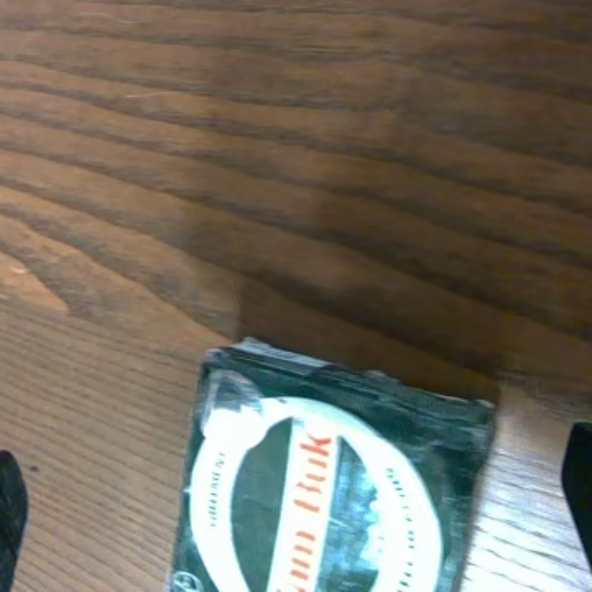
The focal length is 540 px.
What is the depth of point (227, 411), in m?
0.116
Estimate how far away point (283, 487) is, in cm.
11.2
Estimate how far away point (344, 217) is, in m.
0.130
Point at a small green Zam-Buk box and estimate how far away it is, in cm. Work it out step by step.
Pixel: (337, 454)
Endpoints: (186, 460), (471, 510)
Size in pixels = sqrt((471 - 186)**2 + (510 - 460)**2) = 289 px
Real size ~ 6.1 cm
Distance = focal length * real size / size in pixels = 540 * 6.1 / 289 = 11.4 cm
